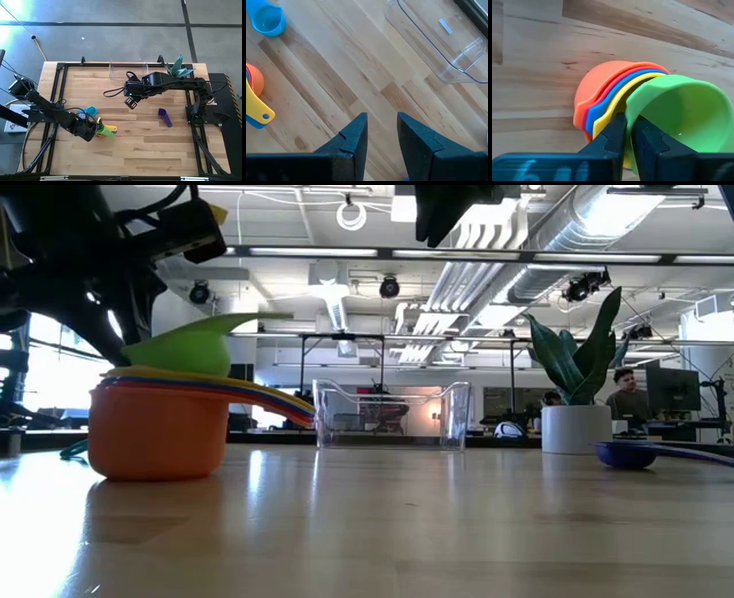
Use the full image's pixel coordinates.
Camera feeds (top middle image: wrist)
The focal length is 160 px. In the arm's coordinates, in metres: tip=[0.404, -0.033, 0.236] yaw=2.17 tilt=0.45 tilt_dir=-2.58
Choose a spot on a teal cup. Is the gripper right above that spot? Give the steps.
Teal cup: pixel (267, 20)
Where the gripper would land: (371, 110)
Gap right in the image ≈ -0.222 m
Gap up in the image ≈ 0.189 m
Image right, in the arm's axes = (cos(yaw), sin(yaw)) = (cos(2.17), sin(2.17)) = (-0.564, 0.826)
Image up, in the arm's axes = (-sin(yaw), cos(yaw)) = (-0.826, -0.564)
Move = gap right × image right + gap up × image up = -0.222 × (-0.564, 0.826) + 0.189 × (-0.826, -0.564) = (-0.031, -0.290) m
Goal = tip + move = (0.404, -0.033) + (-0.031, -0.290) = (0.373, -0.323) m
Distance to move = √((-0.031)² + (-0.290)²) = 0.292 m
Lined up (within 0.02 m)? 0.292 ≥ 0.02, so no
